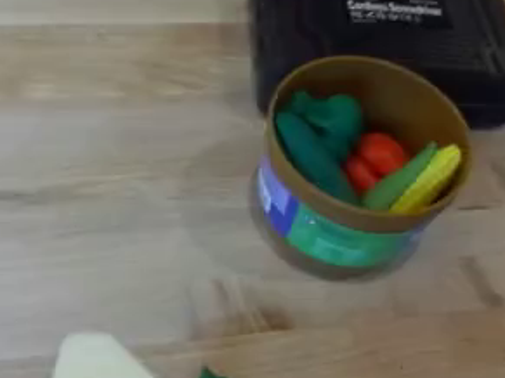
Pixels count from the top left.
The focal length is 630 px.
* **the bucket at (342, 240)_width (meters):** 0.13
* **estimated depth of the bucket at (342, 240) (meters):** 0.41
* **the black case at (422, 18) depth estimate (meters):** 0.54
